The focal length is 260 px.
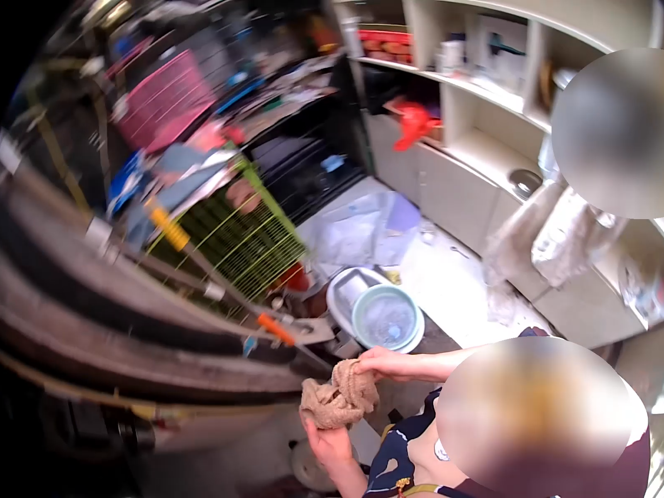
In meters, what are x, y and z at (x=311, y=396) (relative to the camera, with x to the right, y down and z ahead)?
(-0.048, 0.288, 0.444)

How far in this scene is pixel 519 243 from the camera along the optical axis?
2.760 ft

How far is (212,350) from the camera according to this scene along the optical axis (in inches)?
21.85

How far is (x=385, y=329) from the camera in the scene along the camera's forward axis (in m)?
1.291

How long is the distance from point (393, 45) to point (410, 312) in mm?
1329

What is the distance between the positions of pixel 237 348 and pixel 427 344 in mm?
1002

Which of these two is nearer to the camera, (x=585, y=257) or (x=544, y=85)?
(x=544, y=85)

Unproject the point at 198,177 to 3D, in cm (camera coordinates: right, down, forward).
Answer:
(-36.6, -19.2, 60.5)

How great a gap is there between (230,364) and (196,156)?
59.4cm

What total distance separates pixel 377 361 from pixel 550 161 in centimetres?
78.4

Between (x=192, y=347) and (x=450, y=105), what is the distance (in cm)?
123.3

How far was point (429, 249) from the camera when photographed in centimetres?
155.7

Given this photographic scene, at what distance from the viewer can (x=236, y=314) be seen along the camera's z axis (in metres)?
0.864

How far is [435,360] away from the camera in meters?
0.394

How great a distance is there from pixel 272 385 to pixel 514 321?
1329 mm

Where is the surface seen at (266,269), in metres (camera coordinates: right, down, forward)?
(-0.249, 0.076, 0.942)

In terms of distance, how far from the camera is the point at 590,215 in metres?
0.453

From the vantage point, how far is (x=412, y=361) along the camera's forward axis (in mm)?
406

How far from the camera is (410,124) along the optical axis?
1000mm
